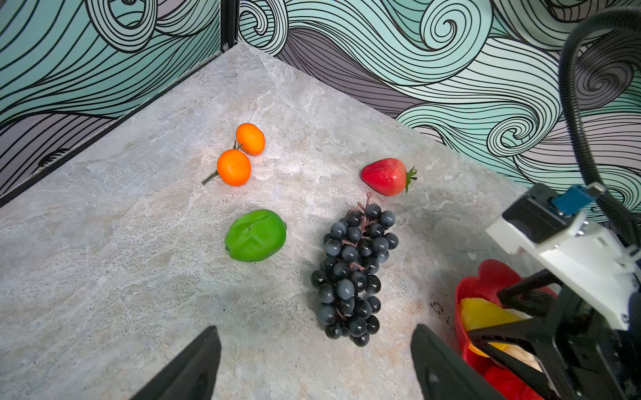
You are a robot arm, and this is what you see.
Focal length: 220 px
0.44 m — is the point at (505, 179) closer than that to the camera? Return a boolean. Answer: false
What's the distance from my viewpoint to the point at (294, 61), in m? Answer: Somewhere near 0.553 m.
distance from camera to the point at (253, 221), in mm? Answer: About 235 mm.
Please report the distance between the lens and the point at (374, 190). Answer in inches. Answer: Looks like 15.3 in.
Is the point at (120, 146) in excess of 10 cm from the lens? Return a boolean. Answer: true
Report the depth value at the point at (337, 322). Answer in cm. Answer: It's 22.0 cm away.
